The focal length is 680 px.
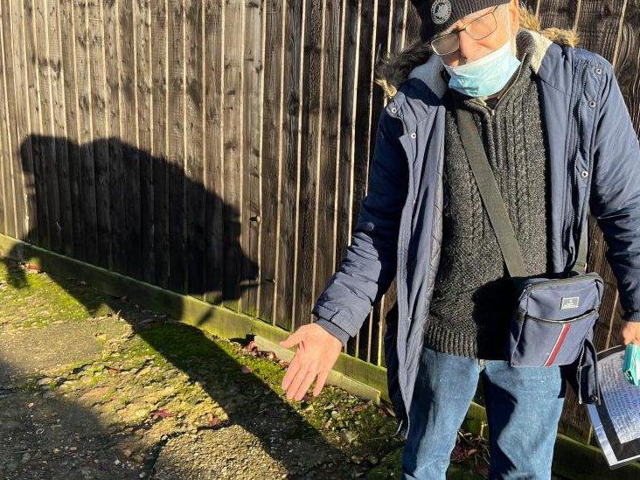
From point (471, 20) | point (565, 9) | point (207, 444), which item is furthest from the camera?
point (207, 444)

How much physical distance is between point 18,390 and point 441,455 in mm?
2814

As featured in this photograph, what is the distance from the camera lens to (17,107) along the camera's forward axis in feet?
18.7

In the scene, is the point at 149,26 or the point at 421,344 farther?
the point at 149,26

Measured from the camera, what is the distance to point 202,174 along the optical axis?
178 inches

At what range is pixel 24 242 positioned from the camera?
19.8 feet

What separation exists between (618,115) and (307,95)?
2201 millimetres

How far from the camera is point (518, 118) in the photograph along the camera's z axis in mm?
1982

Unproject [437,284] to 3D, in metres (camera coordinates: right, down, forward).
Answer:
(0.37, 0.14, 2.13)

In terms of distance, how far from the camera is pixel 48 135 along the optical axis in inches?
217

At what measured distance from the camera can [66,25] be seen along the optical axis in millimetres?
5100

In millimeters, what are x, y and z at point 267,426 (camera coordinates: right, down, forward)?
(-283, 1001, 3701)

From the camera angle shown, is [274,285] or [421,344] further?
[274,285]

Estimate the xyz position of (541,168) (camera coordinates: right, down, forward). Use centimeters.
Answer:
(65, -21, 198)

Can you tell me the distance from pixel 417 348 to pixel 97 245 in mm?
3858

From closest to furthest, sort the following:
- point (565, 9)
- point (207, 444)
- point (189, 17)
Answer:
point (565, 9) → point (207, 444) → point (189, 17)

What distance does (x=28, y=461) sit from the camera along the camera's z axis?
11.2 ft

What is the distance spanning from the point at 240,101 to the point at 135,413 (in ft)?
6.25

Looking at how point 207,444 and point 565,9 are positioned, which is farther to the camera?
point 207,444

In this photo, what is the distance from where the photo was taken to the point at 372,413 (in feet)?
12.5

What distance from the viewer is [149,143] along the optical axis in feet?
15.7

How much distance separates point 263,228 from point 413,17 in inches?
64.3

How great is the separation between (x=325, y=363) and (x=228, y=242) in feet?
8.29
